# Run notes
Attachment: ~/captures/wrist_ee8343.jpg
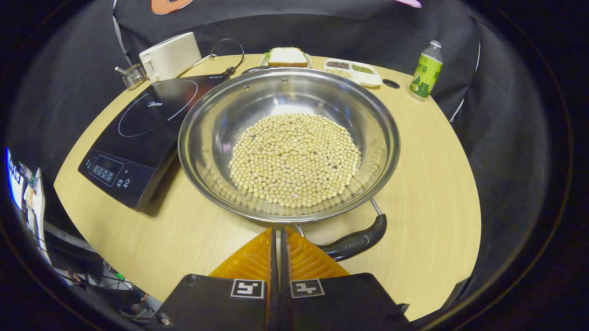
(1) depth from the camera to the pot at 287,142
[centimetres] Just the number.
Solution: 25.5
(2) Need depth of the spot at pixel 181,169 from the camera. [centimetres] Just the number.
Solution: 24.6
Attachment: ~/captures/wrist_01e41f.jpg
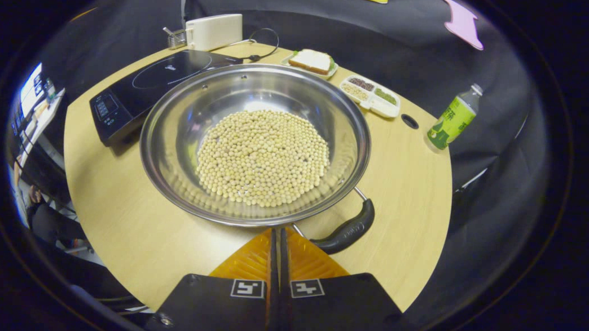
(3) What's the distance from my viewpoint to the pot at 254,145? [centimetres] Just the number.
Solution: 24.0
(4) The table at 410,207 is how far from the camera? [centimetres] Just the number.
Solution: 23.7
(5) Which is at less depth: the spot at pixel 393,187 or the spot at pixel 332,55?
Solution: spot at pixel 393,187
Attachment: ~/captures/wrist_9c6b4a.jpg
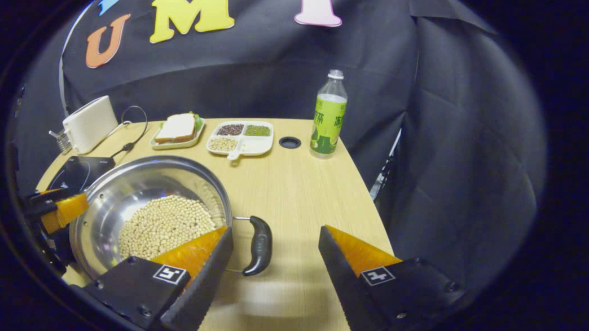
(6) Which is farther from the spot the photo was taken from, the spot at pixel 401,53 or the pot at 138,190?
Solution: spot at pixel 401,53
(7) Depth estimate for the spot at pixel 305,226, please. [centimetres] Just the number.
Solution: 26.4
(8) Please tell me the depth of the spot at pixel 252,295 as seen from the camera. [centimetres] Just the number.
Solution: 16.5
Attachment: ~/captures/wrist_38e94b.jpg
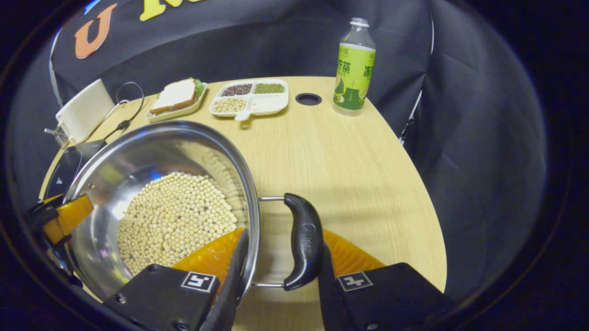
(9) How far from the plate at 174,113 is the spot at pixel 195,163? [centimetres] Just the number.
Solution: 22.5
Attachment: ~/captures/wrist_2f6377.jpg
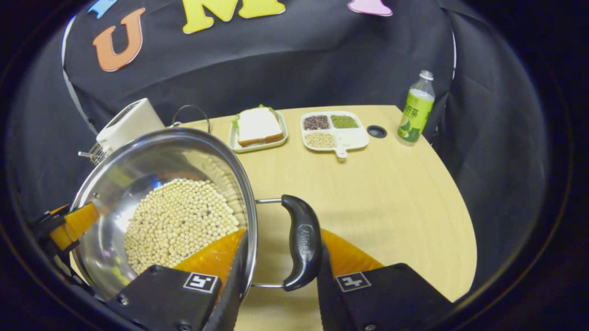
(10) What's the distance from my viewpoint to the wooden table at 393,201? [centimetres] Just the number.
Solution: 30.3
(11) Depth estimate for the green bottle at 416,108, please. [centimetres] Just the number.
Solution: 31.1
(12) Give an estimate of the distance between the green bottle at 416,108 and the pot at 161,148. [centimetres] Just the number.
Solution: 47.2
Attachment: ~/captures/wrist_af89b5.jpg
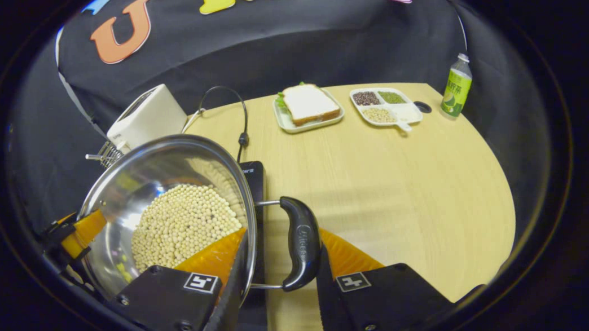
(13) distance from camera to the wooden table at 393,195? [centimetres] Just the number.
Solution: 26.1
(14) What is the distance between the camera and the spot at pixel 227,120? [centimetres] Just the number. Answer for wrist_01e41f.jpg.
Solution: 25.1
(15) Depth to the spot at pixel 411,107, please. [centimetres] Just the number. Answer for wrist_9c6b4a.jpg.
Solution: 63.3
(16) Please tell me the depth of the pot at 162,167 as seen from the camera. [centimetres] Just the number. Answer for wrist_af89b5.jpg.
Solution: 20.4
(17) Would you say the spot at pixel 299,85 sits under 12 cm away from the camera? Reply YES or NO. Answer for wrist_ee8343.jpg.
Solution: NO.
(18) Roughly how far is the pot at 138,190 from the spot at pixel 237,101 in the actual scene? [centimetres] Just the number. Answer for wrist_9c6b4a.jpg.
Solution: 51.1
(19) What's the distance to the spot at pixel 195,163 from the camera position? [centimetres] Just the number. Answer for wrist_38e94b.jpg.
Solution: 19.1
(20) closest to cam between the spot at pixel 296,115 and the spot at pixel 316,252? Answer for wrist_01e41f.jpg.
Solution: spot at pixel 316,252
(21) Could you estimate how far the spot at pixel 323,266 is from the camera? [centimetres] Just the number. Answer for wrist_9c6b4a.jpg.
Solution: 20.9
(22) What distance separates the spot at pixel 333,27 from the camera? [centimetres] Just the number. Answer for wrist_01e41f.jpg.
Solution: 47.4
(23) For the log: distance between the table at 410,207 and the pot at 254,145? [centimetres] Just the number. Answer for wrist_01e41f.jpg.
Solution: 26.0
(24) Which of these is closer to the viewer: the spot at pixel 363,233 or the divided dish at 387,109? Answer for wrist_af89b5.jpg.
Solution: spot at pixel 363,233
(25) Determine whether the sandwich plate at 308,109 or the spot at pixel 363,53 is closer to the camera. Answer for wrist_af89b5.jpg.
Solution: sandwich plate at 308,109
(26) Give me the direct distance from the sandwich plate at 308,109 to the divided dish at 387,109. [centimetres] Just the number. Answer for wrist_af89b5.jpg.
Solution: 19.3
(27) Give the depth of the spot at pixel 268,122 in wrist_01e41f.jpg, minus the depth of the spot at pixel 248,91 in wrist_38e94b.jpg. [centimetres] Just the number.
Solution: -10.6
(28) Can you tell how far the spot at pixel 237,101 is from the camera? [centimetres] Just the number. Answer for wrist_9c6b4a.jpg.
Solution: 61.2
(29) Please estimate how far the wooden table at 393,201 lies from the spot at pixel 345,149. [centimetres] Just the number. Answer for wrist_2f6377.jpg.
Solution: 16.3
